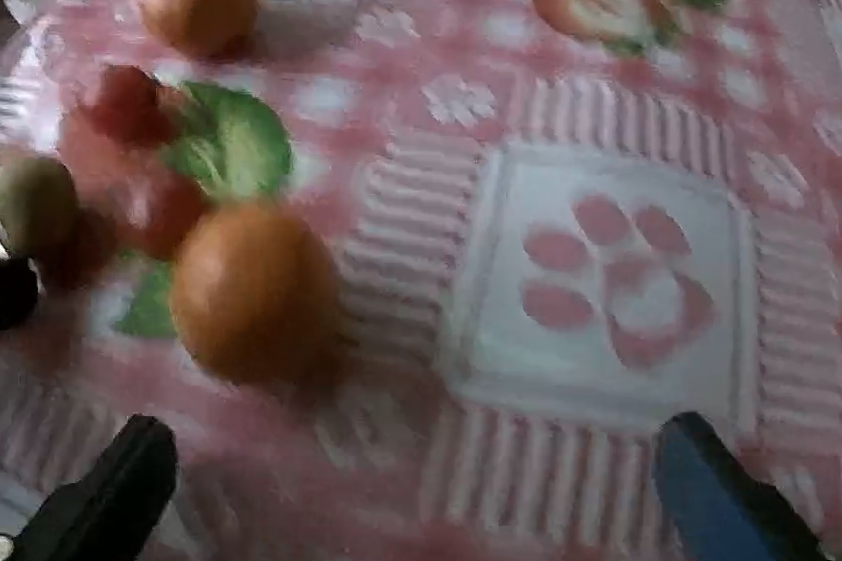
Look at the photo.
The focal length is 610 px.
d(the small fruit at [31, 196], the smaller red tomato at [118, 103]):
0.04 m
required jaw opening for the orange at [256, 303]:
0.03 m
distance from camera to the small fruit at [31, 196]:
0.13 m
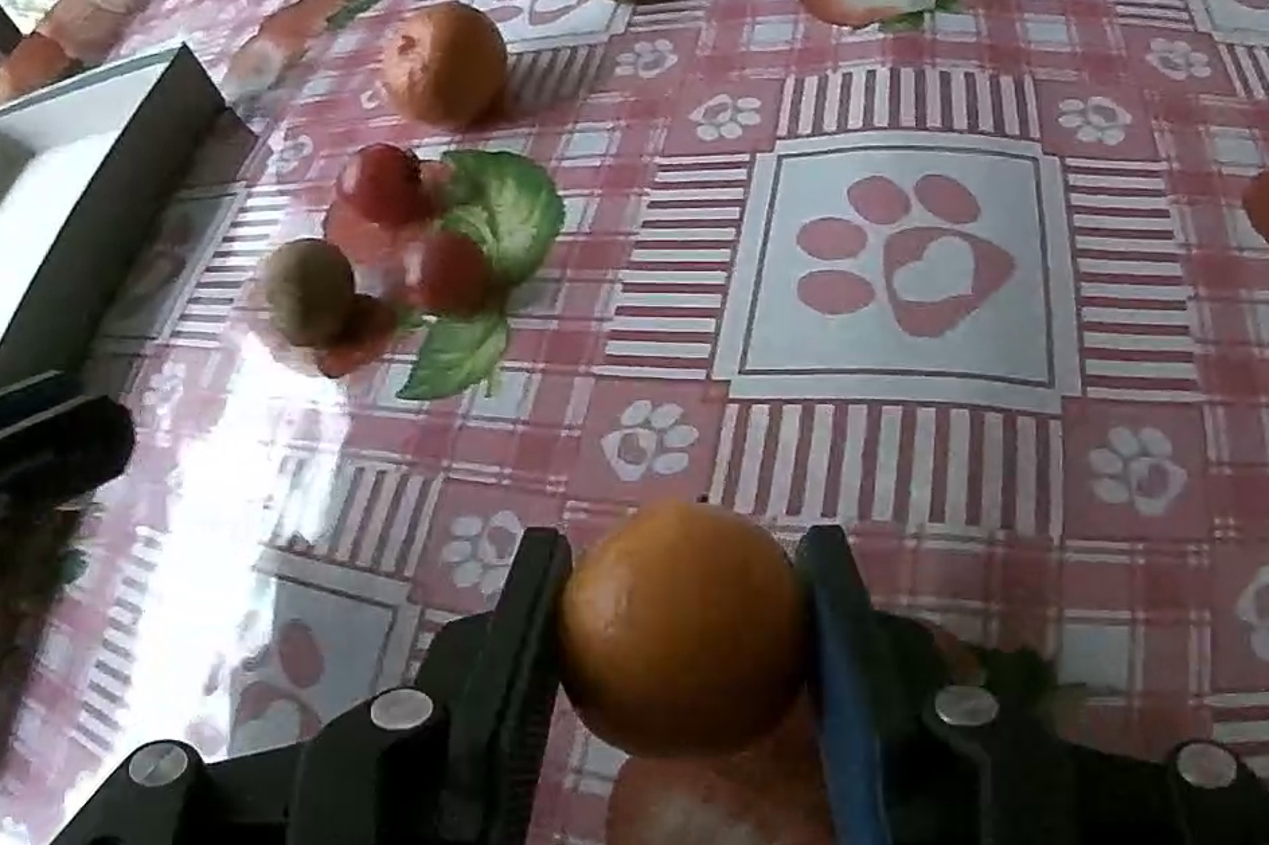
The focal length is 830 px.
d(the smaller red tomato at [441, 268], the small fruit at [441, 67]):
0.07 m
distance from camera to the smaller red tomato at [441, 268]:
0.19 m
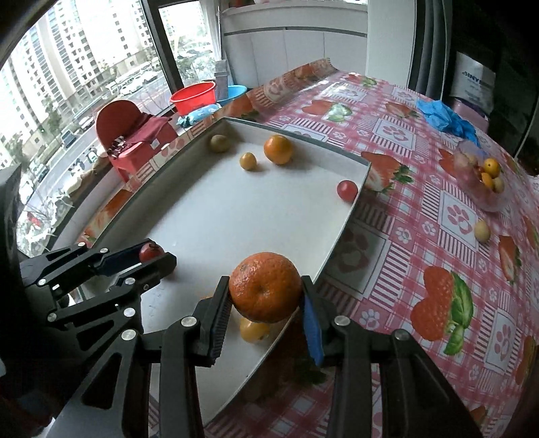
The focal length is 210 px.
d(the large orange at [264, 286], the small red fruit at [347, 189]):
0.15 m
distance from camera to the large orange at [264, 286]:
0.10 m
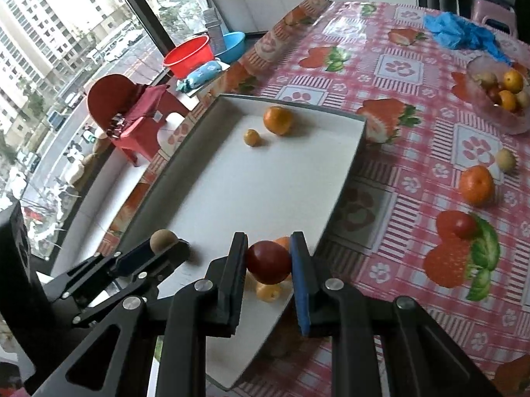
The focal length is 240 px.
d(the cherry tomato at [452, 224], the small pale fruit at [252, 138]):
0.24 m
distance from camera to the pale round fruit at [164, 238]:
0.18 m
